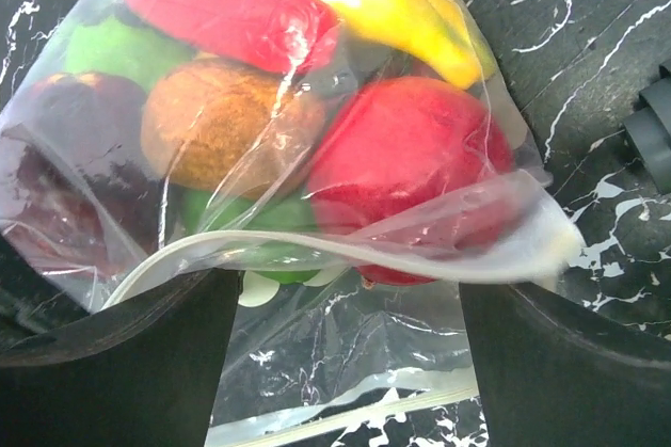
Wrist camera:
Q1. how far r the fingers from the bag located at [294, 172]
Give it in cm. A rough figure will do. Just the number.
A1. 3

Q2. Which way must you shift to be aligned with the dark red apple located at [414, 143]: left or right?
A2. right

